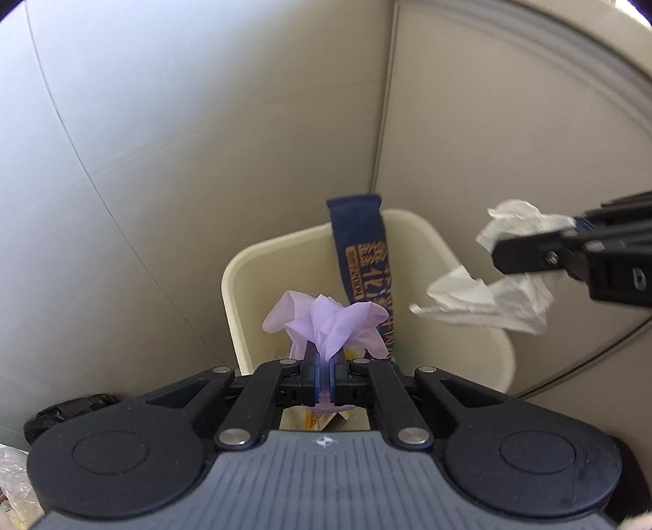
dark blue wrapper (x, y) = (359,240)
farther from camera (point (125,409) vs point (320,330)) = point (320,330)
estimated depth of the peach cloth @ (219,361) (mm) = No peach cloth visible
the crumpled purple glove range from camera (mm) = 121
